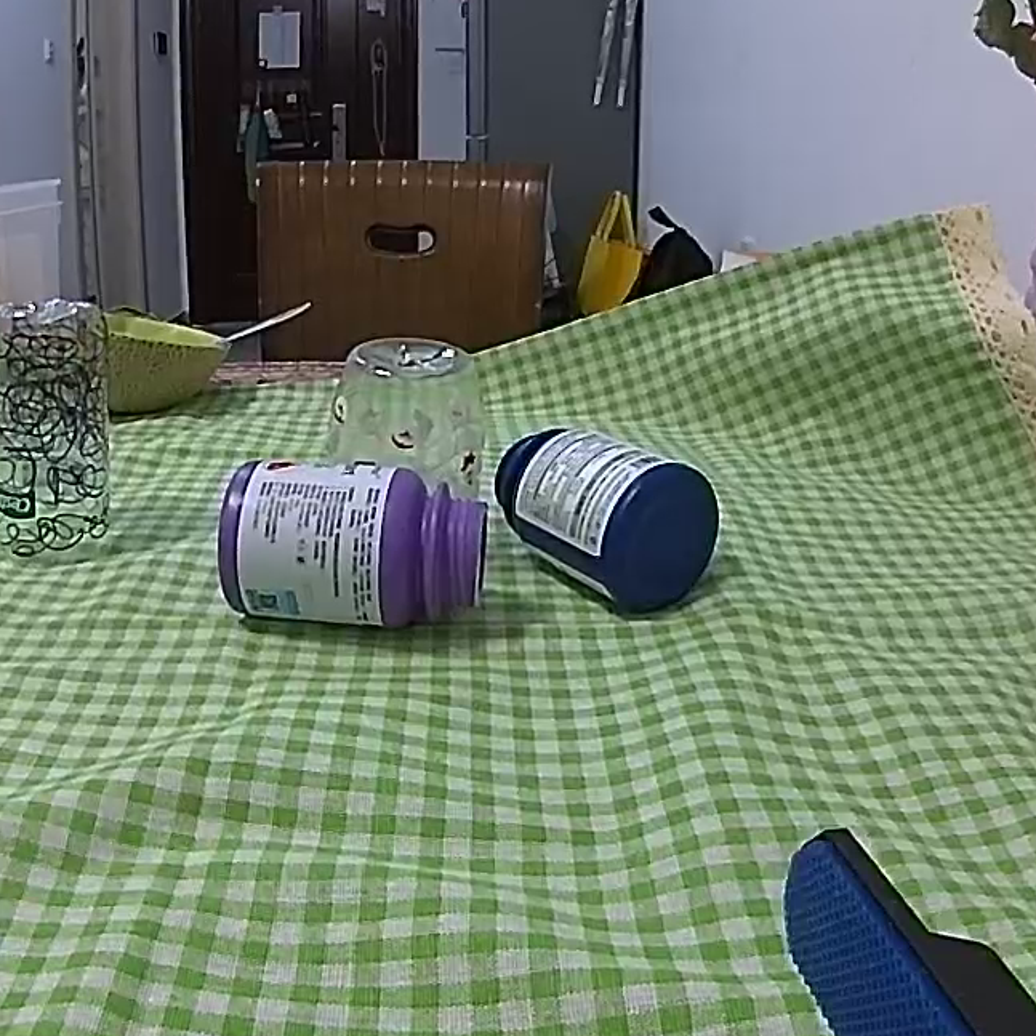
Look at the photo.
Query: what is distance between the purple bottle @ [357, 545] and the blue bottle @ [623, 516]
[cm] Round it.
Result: roughly 10cm
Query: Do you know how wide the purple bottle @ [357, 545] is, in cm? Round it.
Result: roughly 6cm
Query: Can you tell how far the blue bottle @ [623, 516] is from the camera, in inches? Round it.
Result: roughly 15in
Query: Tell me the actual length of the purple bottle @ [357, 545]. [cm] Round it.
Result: roughly 10cm
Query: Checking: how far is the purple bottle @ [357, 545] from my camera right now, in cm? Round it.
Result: roughly 36cm
